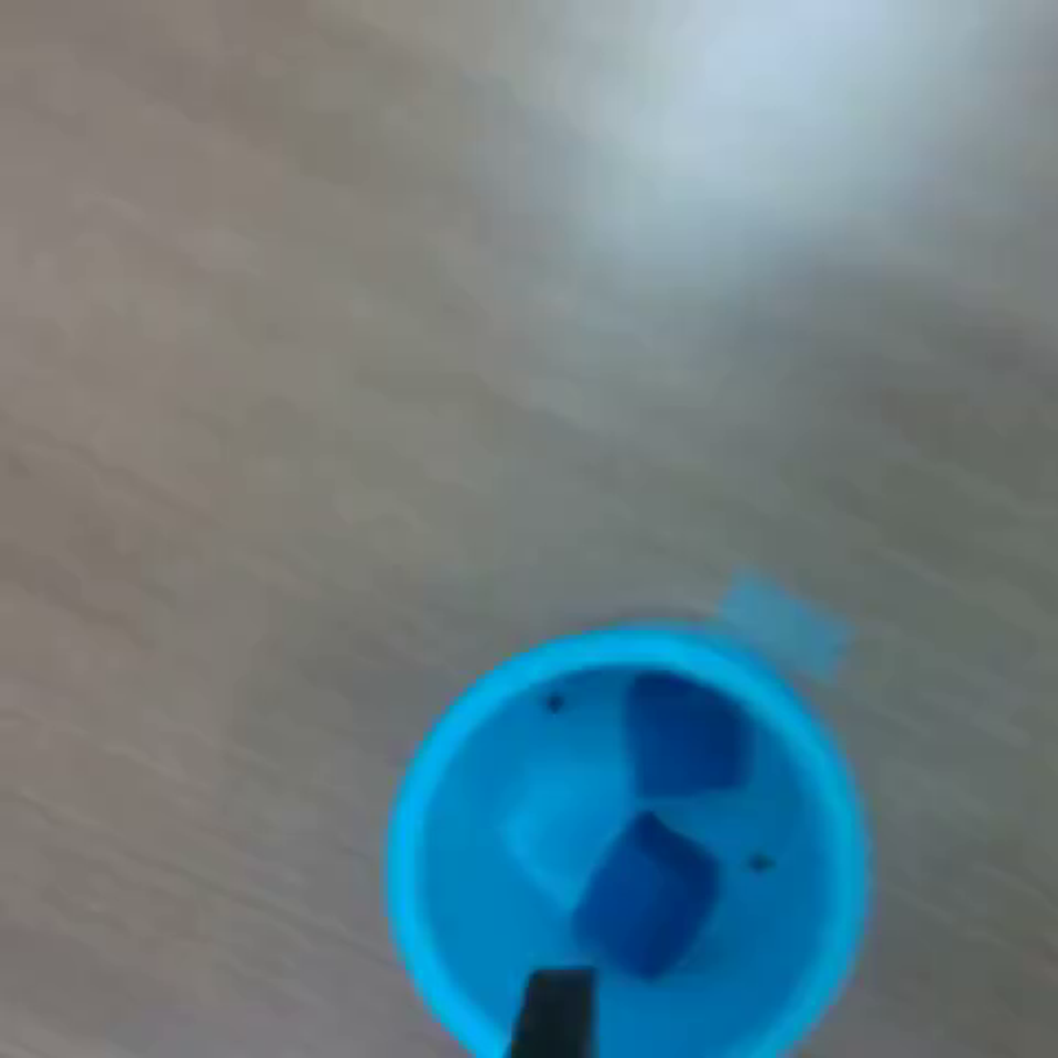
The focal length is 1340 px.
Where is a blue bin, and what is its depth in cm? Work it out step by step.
Position in the image: (452, 761)
Endpoints: (391, 818), (862, 818)
Apparent size = 862 − 391 = 471 px
True size ≈ 9.6 cm
Distance = focal length × true size / apparent size = 1340 × 9.6 / 471 = 27.3 cm
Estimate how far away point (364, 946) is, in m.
0.359
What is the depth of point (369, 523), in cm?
34.3
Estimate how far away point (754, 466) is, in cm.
33.5
